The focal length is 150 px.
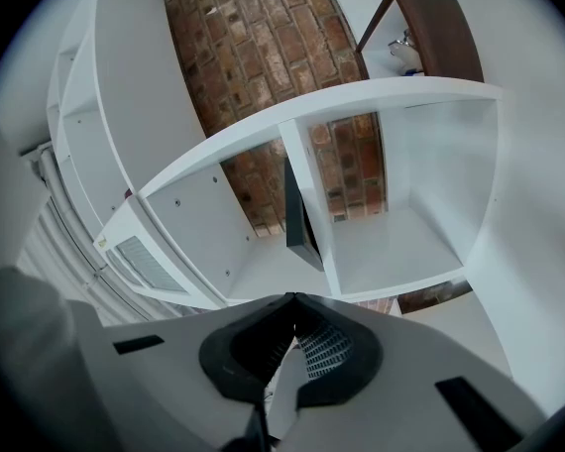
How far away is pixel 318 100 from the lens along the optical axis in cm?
9.1

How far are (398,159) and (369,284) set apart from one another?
0.29m

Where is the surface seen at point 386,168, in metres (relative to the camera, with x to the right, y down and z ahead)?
(0.243, -0.136, 0.290)

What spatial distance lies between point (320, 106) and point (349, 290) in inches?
10.00

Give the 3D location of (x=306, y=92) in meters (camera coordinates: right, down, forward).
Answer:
(0.056, -0.335, 0.293)

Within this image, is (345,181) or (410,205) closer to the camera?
(410,205)

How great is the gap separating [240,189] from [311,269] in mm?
348

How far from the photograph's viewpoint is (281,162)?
0.41 meters

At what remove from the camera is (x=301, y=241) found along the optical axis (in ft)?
0.38

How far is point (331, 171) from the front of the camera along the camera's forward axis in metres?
0.40

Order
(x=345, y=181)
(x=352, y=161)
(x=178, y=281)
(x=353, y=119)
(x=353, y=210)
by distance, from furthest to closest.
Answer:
(x=353, y=210) → (x=345, y=181) → (x=352, y=161) → (x=353, y=119) → (x=178, y=281)

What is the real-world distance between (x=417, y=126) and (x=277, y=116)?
1.002ft

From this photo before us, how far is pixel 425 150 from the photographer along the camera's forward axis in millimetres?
196

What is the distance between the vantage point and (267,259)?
1.243 feet

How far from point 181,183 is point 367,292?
14.98 inches

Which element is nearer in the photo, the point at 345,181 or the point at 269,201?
the point at 345,181

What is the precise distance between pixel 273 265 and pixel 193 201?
0.730 ft

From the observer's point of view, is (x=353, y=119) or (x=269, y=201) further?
(x=269, y=201)

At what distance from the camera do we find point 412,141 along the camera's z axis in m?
0.23

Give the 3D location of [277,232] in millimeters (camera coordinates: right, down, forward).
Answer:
(-21, 25, 565)

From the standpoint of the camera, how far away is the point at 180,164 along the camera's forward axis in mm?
143

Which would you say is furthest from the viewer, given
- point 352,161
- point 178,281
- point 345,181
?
point 345,181

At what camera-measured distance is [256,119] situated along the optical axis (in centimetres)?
10.7
